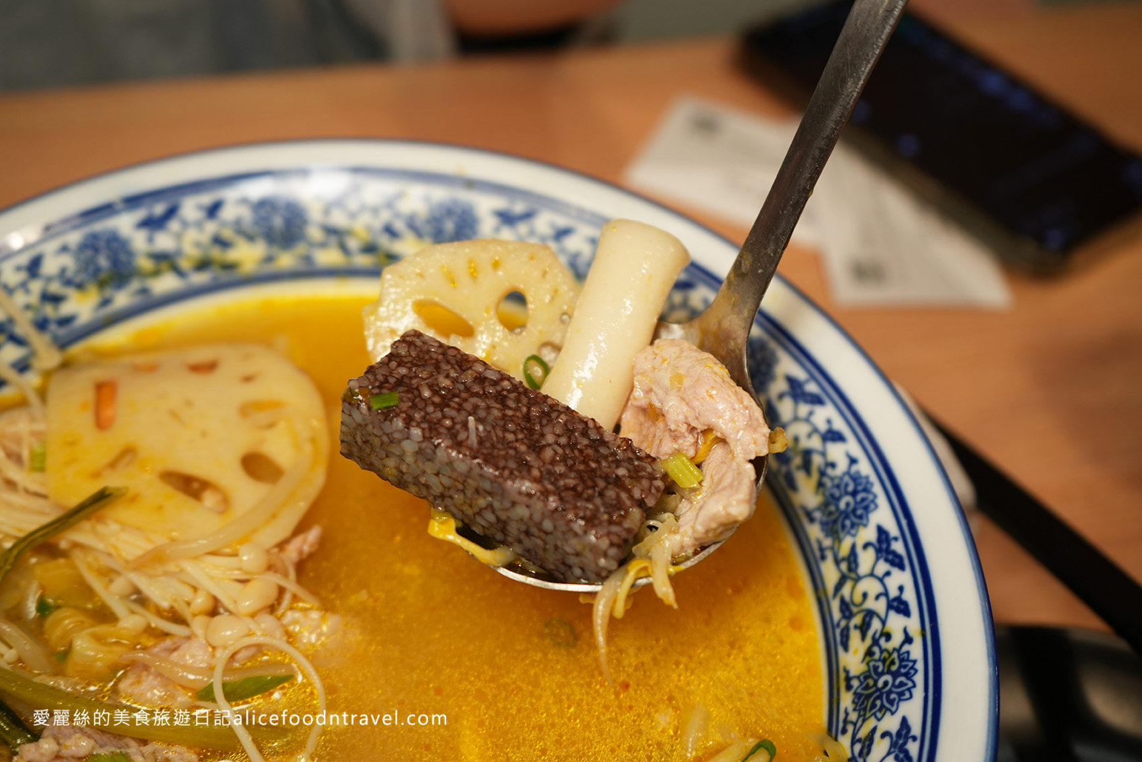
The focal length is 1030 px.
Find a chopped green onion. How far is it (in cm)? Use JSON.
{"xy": [245, 688], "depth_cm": 17.5}
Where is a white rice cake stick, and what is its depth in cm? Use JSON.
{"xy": [614, 317], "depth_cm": 18.4}
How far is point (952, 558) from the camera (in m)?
0.171
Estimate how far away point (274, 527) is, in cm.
19.1
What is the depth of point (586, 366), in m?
0.183
